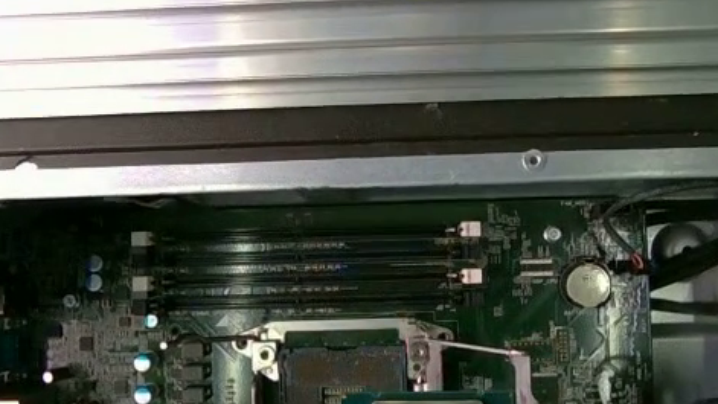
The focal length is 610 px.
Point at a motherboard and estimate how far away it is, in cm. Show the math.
Location: (189, 345)
Endpoints: (17, 398), (650, 346)
Size in the image = √((650 − 17)² + (398 − 346)²) = 635 px
Physical size ≈ 28.4 cm
Distance from the camera = focal length × physical size ÷ size in the image = 610 × 28.4 ÷ 635 = 27.3 cm
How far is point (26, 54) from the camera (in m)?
0.318
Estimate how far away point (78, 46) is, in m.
0.317
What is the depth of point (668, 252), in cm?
29.3
